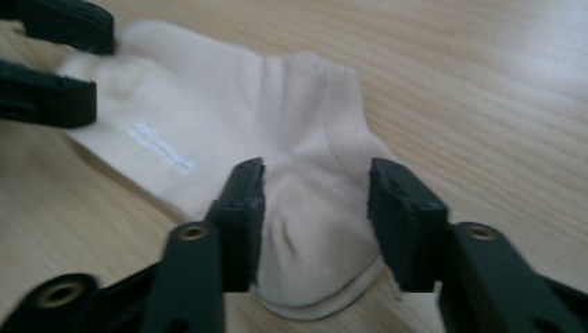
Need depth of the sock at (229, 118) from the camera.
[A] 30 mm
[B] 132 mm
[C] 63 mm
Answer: B
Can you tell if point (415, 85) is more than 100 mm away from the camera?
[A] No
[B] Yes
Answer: B
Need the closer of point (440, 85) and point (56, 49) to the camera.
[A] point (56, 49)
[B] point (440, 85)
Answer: B
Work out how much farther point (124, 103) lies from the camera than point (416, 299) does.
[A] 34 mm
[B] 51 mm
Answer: B
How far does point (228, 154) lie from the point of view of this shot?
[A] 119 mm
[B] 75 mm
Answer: A
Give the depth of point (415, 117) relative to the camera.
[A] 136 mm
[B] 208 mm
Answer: A
